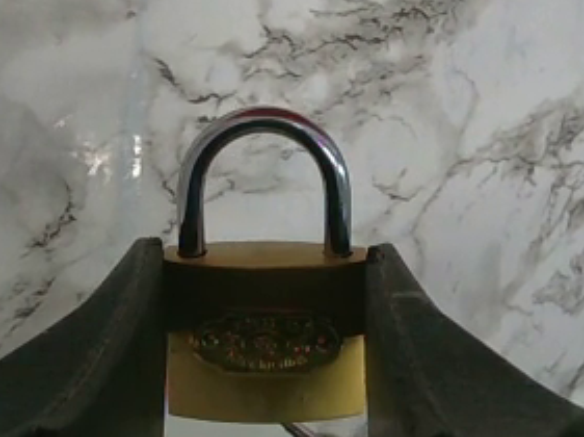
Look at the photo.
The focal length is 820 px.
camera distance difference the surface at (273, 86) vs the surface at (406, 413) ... 6.9 in
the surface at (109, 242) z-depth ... 8.9 in
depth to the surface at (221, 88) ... 9.3 in
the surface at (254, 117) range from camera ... 5.5 in
